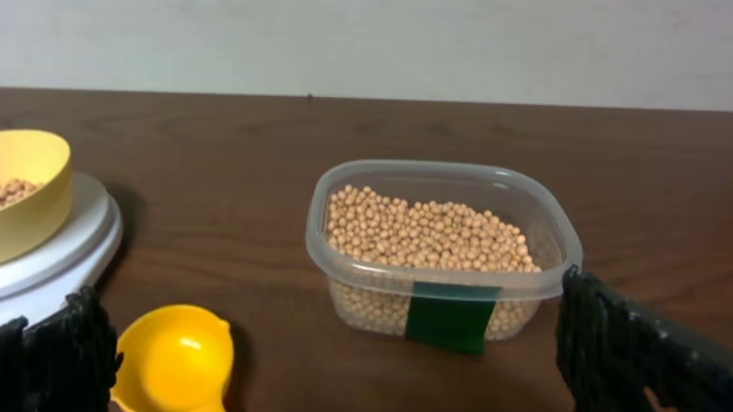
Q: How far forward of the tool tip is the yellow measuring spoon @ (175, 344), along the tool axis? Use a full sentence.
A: Moving straight along its axis, the tool tip reaches the level of the yellow measuring spoon @ (175, 344) after 5 in.
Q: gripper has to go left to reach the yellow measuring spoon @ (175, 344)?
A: yes
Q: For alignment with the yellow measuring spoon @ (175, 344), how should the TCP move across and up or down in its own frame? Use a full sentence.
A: In gripper coordinates, pointing the fingers straight at the yellow measuring spoon @ (175, 344) calls for a shift of 3 in to the left and 5 in down.
